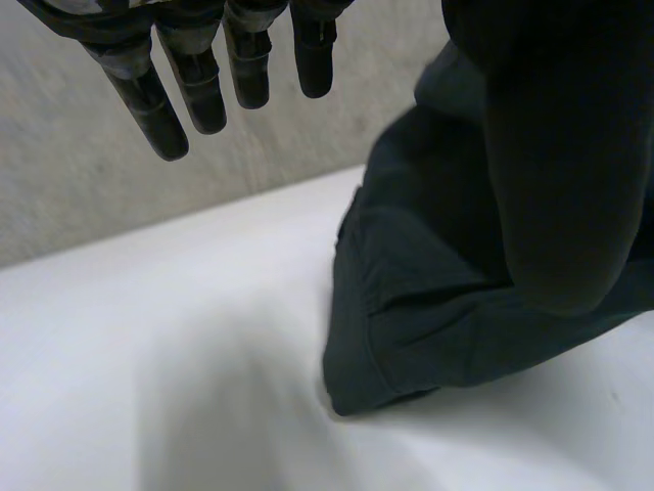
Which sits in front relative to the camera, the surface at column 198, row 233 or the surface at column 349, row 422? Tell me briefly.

the surface at column 349, row 422

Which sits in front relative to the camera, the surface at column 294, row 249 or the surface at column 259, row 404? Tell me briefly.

the surface at column 259, row 404

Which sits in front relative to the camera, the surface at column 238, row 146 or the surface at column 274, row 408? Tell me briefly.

the surface at column 274, row 408

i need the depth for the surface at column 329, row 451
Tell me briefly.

Approximately 0.284 m.

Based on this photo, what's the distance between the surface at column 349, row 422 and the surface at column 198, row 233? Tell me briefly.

approx 0.363 m

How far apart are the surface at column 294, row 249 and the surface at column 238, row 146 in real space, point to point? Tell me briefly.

Approximately 0.238 m.

